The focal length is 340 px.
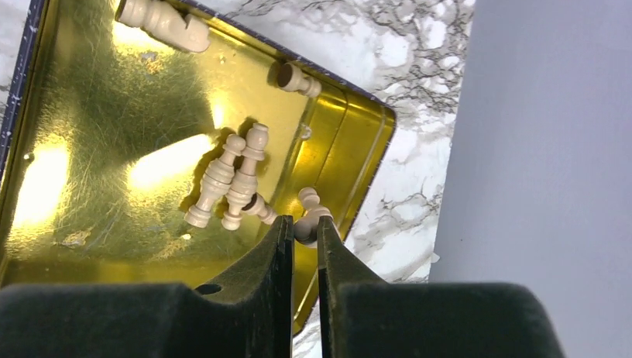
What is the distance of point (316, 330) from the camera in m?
0.34

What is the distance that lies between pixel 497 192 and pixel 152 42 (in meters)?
0.34

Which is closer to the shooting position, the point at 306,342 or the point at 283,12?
the point at 283,12

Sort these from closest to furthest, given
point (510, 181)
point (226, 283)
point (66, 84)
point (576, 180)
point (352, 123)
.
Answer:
point (226, 283) < point (66, 84) < point (352, 123) < point (576, 180) < point (510, 181)

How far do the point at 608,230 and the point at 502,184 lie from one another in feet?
0.30

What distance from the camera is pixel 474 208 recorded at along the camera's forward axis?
377 millimetres

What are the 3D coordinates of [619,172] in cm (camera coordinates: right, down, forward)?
(23.4, -0.5, 25.5)

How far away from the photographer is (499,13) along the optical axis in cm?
29.2

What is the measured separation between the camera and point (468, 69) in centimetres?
33.1

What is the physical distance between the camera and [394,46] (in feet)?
0.82

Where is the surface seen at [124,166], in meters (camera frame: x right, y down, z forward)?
(-0.102, -0.007, 0.179)

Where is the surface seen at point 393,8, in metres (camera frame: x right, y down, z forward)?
(0.054, -0.119, 0.234)

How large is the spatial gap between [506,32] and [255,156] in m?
0.25

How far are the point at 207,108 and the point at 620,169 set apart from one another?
0.30 metres

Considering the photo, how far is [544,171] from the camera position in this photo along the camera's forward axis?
302mm

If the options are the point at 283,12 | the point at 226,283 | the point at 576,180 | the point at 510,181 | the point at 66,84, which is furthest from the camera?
the point at 510,181

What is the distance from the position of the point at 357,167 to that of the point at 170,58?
0.404 feet

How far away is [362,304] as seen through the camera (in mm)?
32

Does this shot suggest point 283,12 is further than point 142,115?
Yes

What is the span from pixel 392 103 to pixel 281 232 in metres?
0.18

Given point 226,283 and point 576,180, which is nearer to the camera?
point 226,283

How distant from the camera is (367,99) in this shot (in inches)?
7.70

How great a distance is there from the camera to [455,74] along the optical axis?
0.30 meters
